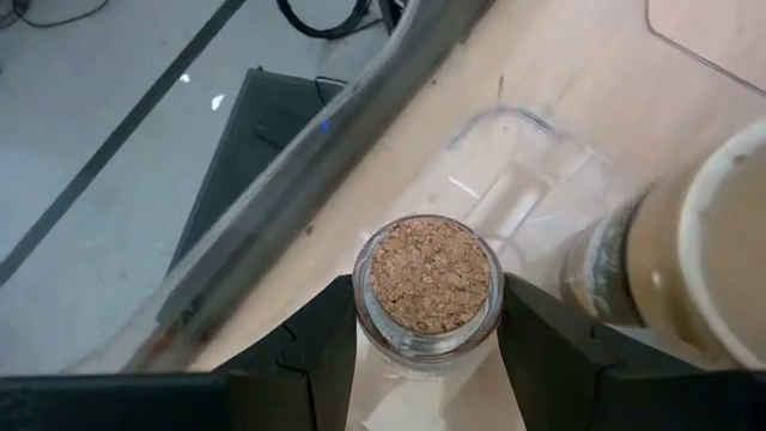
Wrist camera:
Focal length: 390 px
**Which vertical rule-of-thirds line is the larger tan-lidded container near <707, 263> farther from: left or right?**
left

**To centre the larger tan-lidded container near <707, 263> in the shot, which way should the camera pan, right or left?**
right

